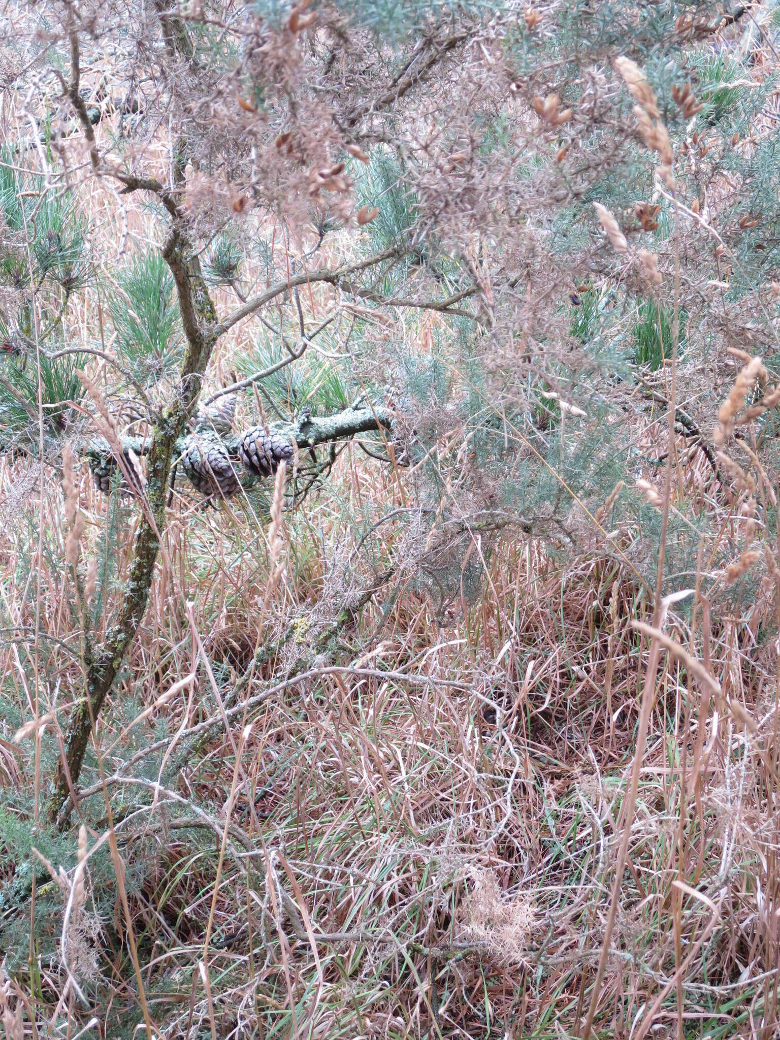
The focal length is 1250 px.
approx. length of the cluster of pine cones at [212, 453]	0.26 m
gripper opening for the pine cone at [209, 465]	0.05 m
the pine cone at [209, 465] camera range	1.40 m
